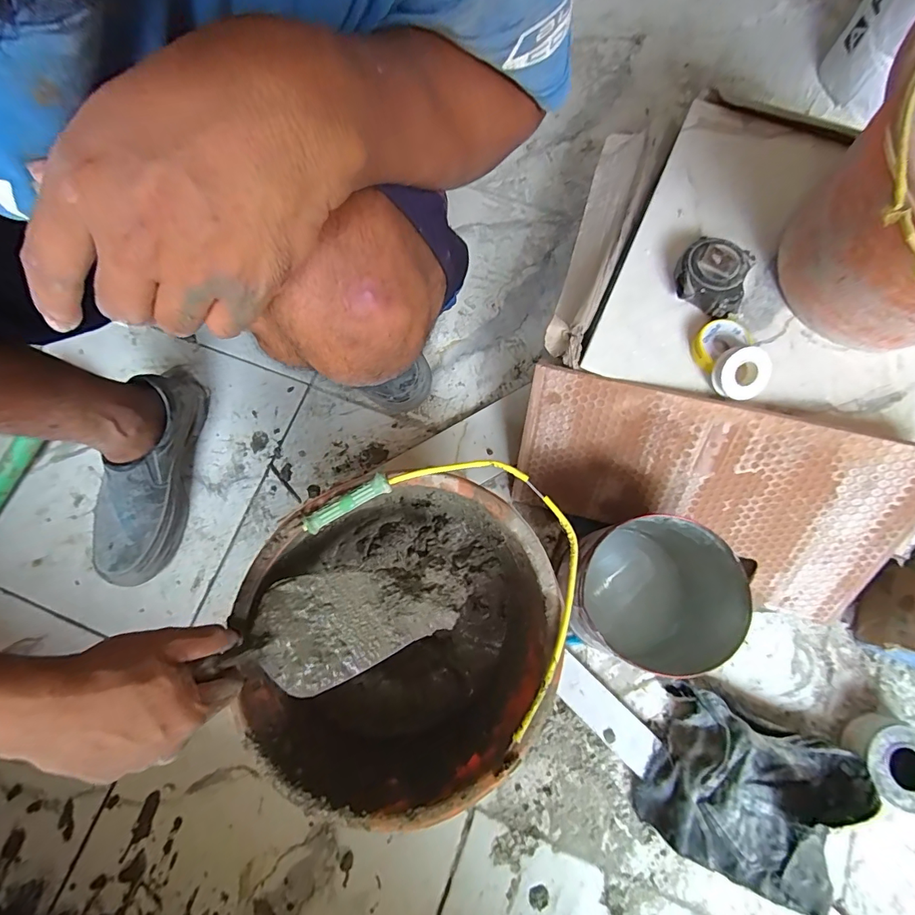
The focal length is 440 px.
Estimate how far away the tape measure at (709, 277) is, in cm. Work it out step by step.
Opposite edges: (734, 242), (709, 318)
Physical span ~ 8.5 cm
Span in the image = sqrt((734 - 709)**2 + (318 - 242)**2) = 80 px
Distance = focal length * physical span / span in the image = 440 * 8.5 / 80 = 46.8 cm
